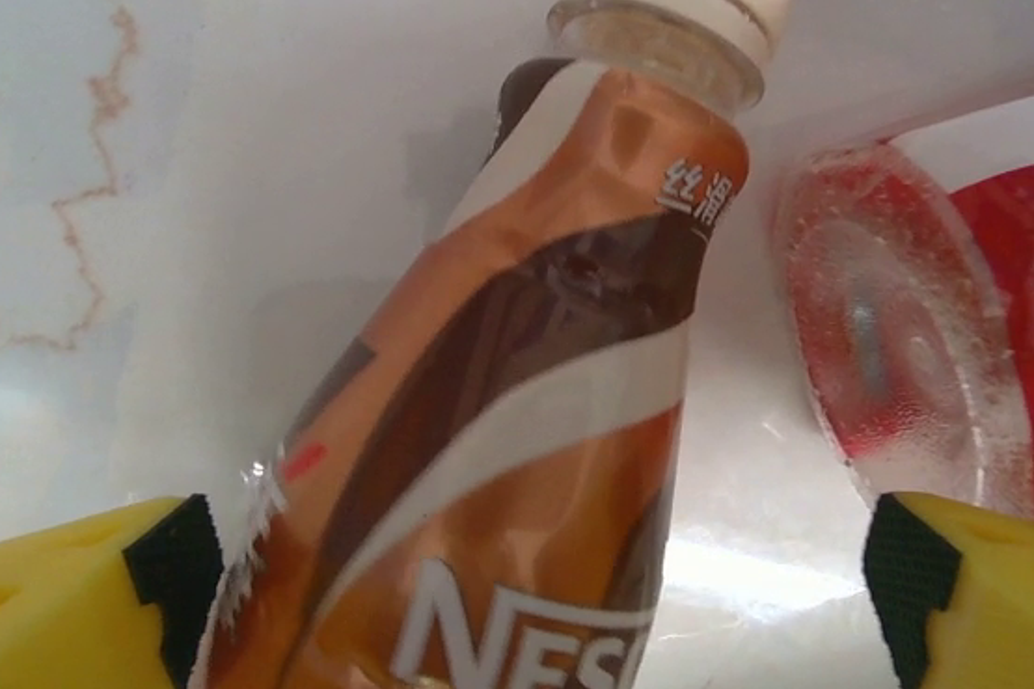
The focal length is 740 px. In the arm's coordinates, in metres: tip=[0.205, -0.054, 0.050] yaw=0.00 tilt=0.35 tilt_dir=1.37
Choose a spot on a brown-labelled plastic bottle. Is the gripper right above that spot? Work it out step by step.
Brown-labelled plastic bottle: at (543, 354)
Going straight down, the gripper lands at: (536, 532)
Gap right in the image ≈ 0.000 m
Gap up in the image ≈ 0.026 m
Image right, in the arm's axes = (cos(yaw), sin(yaw)) = (cos(0.00), sin(0.00)) = (1.000, 0.000)
Image up, in the arm's axes = (-sin(yaw), cos(yaw)) = (0.000, 1.000)
Move = gap right × image right + gap up × image up = 0.000 × (1.000, 0.000) + 0.026 × (0.000, 1.000) = (0.000, 0.026) m
New position = tip + move = (0.205, -0.054) + (0.000, 0.026) = (0.205, -0.028) m
Length of the move = √(0.000² + 0.026²) = 0.026 m
Lined up (within 0.02 m)? 0.026 ≥ 0.02, so no
